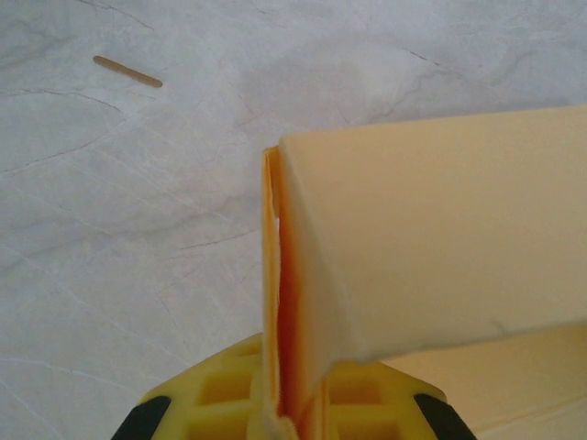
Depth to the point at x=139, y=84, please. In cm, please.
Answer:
18.2 cm, roughly.
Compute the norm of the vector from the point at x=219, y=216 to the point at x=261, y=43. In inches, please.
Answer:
Around 4.1 in.
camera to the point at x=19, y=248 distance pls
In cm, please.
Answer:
It's 15.0 cm away.
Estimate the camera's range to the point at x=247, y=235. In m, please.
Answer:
Looks like 0.158 m.
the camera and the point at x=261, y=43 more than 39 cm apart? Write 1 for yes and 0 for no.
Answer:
0
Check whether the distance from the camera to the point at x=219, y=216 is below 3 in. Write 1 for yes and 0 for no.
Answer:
0
